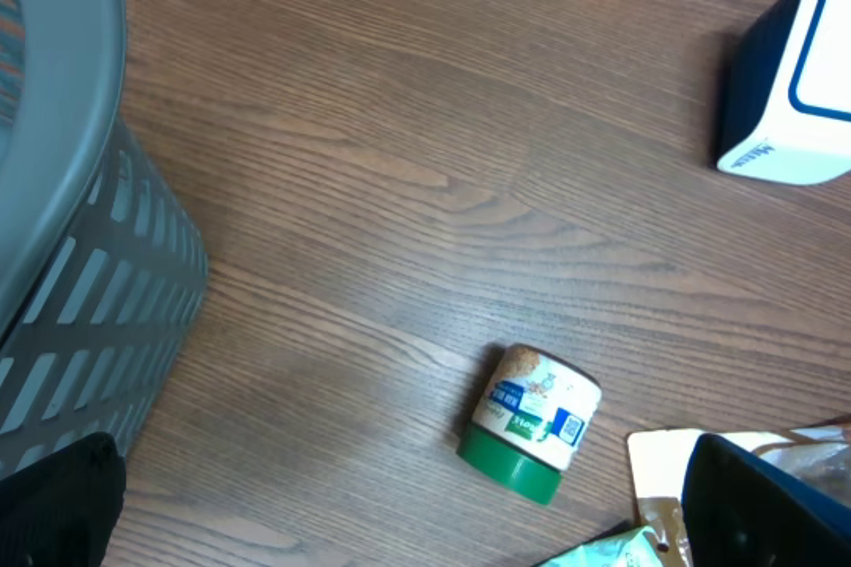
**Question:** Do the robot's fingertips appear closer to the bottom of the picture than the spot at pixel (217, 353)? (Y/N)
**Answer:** Y.

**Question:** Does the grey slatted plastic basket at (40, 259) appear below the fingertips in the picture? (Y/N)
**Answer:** N.

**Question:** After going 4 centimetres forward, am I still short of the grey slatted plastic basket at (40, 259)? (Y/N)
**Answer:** N.

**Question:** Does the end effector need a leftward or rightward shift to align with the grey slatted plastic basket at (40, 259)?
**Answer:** Left.

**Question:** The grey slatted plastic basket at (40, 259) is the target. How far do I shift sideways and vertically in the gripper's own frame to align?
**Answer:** Left: 6.7 centimetres, then up: 3.3 centimetres.

